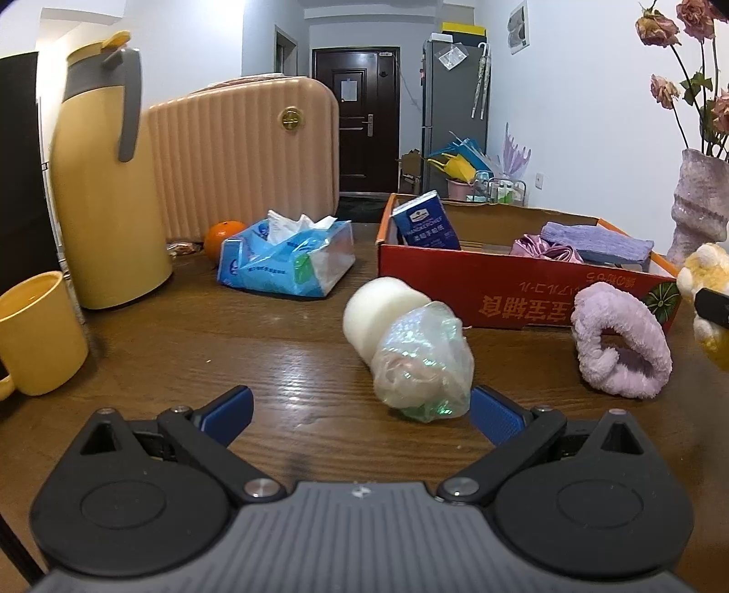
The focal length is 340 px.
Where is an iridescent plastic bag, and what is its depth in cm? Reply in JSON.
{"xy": [421, 367], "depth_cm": 17.2}
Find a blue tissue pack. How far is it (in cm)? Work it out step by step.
Position in the image: (421, 219)
Endpoints: (404, 239), (448, 219)
Size in pixels = √((448 - 404)² + (239 - 219)²) = 48 px
Actual size ≈ 5.3 cm
Distance from the camera = focal length · actual size / size in pixels = 340 · 5.3 / 48 = 37.5 cm
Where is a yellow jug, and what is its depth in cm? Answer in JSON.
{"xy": [102, 169], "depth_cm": 24.9}
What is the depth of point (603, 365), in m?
0.196
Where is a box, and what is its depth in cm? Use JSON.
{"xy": [490, 287], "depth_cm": 26.4}
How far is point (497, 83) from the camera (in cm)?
212.1
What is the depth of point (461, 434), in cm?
18.7
